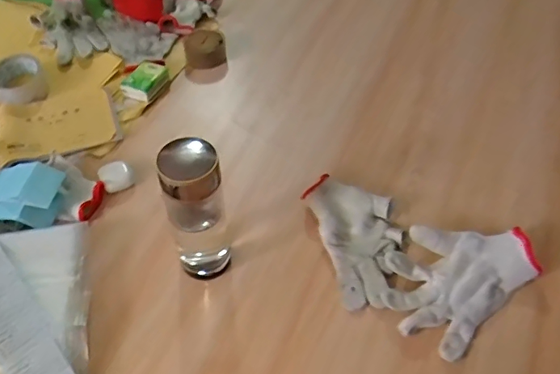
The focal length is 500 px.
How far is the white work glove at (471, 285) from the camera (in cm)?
58.2
